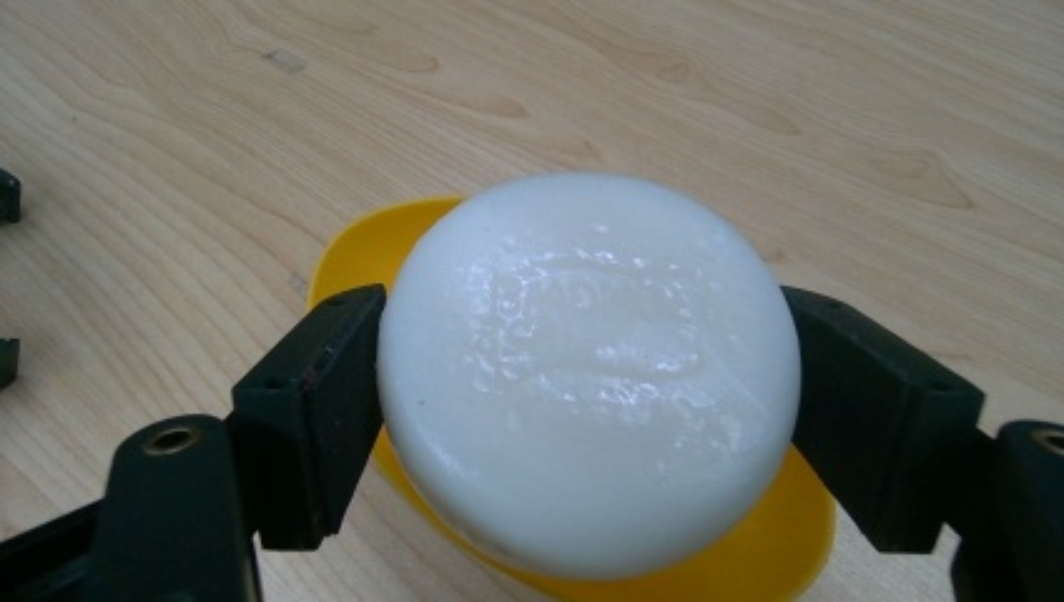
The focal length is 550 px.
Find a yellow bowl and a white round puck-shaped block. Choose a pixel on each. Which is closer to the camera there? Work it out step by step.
Yellow bowl: at (764, 563), depth ≈ 10.4 cm
White round puck-shaped block: at (588, 369), depth ≈ 7.6 cm
Compare the depths: 7.6 < 10.4
Closer: white round puck-shaped block
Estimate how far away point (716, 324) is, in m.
0.080
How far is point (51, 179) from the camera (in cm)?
22.0
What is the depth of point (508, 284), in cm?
8.1
